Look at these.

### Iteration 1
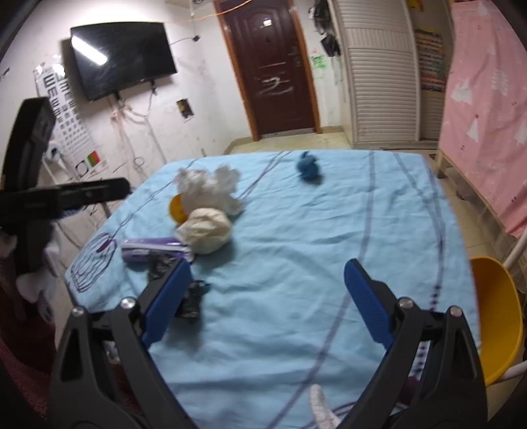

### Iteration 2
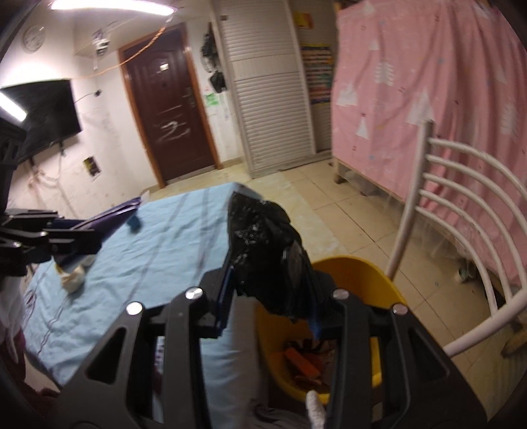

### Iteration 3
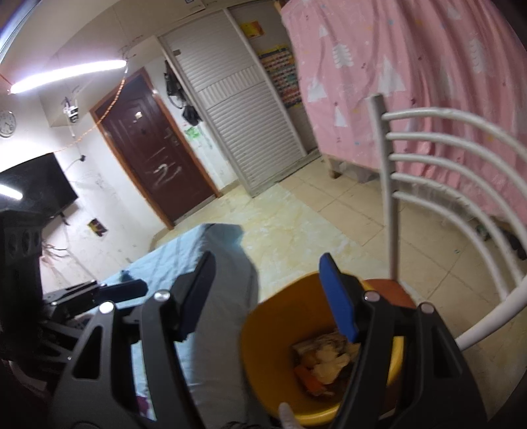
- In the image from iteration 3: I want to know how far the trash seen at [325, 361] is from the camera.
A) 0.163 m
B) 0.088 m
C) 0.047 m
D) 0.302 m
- D
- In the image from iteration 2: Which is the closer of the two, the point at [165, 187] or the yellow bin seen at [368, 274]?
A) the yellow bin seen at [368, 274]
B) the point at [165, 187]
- A
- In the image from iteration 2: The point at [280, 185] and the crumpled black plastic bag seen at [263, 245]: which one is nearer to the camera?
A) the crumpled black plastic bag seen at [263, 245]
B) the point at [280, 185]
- A
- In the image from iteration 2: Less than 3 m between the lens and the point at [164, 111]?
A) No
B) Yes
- B
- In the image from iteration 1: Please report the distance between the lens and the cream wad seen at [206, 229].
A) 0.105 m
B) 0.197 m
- B
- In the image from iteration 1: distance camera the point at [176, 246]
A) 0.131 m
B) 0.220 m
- B
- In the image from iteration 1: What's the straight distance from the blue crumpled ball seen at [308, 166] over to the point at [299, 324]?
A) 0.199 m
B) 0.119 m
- A
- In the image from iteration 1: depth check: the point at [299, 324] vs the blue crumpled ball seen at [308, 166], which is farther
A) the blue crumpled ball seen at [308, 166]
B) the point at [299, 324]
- A
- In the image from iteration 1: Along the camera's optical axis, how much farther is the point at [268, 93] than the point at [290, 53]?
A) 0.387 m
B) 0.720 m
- A
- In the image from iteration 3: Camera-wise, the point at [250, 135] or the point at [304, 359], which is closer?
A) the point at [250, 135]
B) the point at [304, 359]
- B
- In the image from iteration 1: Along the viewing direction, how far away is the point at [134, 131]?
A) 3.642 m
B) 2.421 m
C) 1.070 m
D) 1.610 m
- C
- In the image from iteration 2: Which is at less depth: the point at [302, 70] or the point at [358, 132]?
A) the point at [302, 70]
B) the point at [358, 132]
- B
